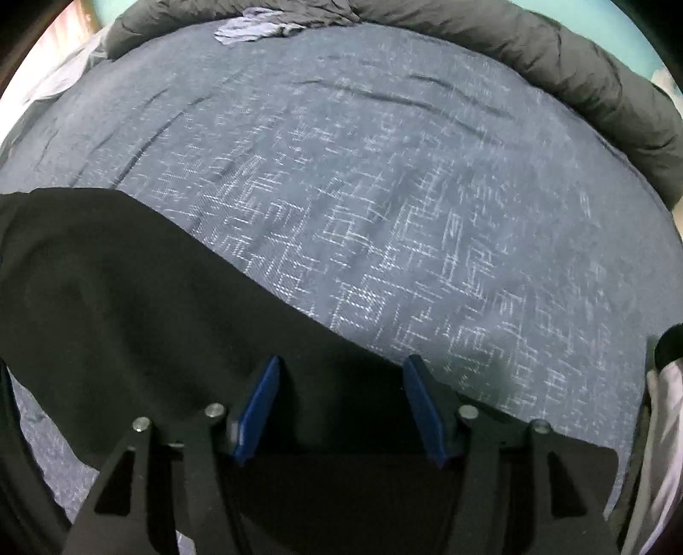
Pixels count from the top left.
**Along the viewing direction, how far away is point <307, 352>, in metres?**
0.115 metres

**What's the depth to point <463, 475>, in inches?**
1.9 inches

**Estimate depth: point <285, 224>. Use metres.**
0.136 metres

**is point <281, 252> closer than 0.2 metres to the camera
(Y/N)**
Y

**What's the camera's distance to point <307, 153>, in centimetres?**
15.6 centimetres

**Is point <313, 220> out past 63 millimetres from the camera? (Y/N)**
Y

